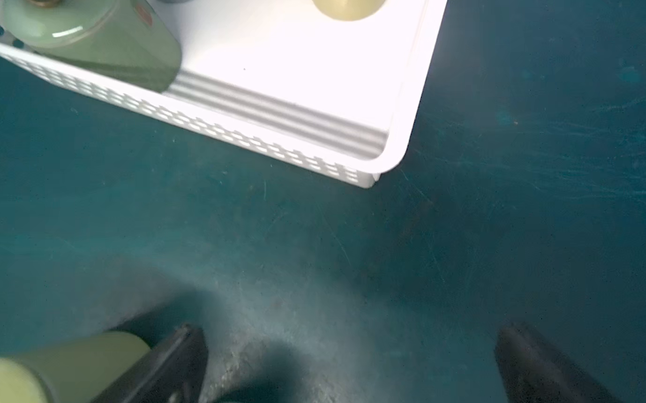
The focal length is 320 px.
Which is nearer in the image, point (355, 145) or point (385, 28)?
point (355, 145)

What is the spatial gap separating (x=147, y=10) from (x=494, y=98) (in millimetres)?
295

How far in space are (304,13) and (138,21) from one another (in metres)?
0.143

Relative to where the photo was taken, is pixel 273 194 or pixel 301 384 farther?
pixel 273 194

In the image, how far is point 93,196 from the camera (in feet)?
0.911

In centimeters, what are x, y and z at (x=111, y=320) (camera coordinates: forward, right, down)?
(25.5, -15.6, 8.1)

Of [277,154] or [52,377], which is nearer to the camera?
[52,377]

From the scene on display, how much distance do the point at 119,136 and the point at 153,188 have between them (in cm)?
5.9

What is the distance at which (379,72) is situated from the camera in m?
0.277

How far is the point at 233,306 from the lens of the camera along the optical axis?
248 millimetres

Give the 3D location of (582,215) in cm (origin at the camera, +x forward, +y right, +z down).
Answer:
(23.6, 20.4, 1.0)

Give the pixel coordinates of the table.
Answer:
(577, 219)

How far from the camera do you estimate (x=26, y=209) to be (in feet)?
0.918

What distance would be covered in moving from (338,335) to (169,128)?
0.711ft

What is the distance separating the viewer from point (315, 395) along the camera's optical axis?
0.231 m

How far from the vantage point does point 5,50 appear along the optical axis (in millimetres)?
210

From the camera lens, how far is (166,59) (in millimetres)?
274

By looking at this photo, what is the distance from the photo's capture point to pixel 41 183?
28.4 cm
